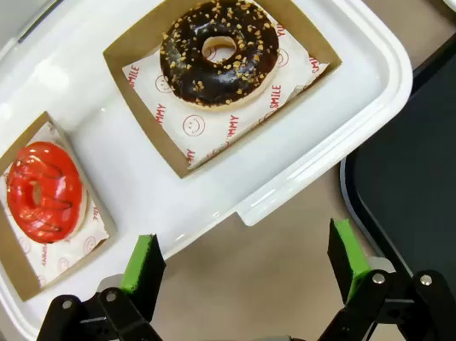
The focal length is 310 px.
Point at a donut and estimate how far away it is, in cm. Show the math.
Pixel: (206, 84)
Endpoints: (169, 85), (271, 24)
Span in pixels = √((271 - 169)² + (85 - 24)²) = 119 px
Actual span ≈ 9.0 cm
Distance from the camera = focal length × actual span / span in pixels = 310 × 9.0 / 119 = 23.4 cm
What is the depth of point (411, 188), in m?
0.222
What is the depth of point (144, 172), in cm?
25.3
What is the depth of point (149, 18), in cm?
23.4
